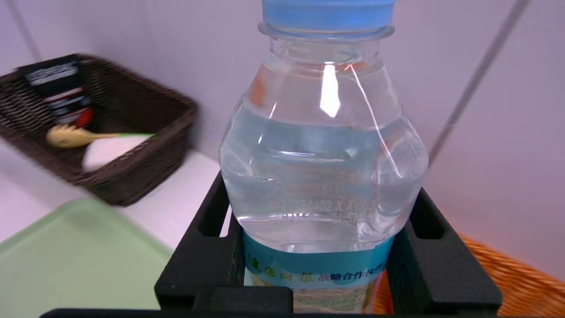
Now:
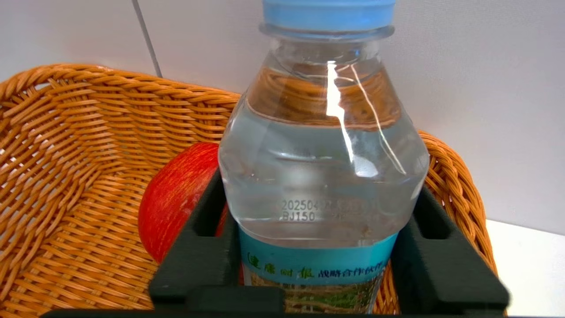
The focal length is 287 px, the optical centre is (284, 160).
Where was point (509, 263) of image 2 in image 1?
out of view
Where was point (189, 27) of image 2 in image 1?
[442, 194]
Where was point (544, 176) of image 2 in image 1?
out of view
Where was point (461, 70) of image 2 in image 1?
out of view
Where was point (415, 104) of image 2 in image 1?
out of view
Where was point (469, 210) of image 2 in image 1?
out of view
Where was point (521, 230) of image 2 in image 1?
out of view
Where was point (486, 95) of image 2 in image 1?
out of view
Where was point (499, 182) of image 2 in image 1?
out of view
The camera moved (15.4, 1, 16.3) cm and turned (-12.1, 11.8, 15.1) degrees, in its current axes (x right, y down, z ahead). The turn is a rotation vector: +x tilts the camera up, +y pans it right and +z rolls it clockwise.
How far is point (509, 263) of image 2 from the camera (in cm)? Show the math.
Same point in image 1: out of view, so can't triangulate
Depth by eye: about 22.8 cm
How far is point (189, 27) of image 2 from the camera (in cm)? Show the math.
Same point in image 1: (442, 194)
Lens distortion: small
Corrected for the turn = (442, 194) rotated by (12.1, -11.8, -15.1) degrees = (369, 101)
Disparity in x = 369 - 189 = 180 px
Pixels from centre = 369 - 284 = 85 px
Depth = (focal length * move right - pixels from centre * move ahead) / disparity = (287 * 15.4 - 85 * 16.3) / 180 = (4419.8 - 1385.5) / 180 = 3034.3 / 180 = 16.9 cm
